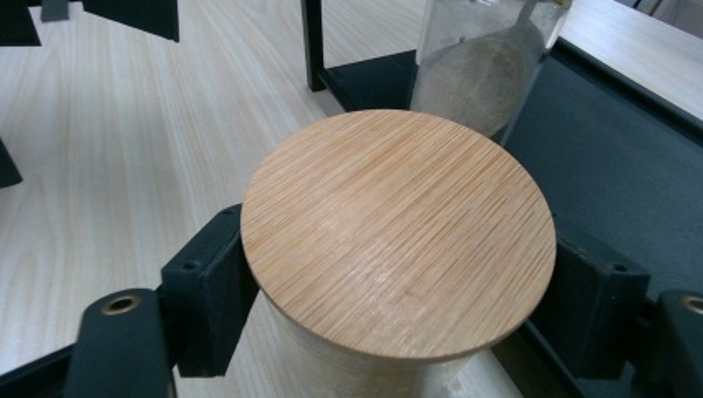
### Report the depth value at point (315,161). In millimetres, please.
Point (315,161) sits about 86 millimetres away.

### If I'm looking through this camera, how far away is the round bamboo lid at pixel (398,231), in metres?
The depth is 0.073 metres.

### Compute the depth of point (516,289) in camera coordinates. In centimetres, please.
Roughly 6.6 centimetres.

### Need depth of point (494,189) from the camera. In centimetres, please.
Estimated at 8.2 centimetres.

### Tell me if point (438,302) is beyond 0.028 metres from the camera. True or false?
true

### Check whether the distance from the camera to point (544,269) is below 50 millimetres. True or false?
false

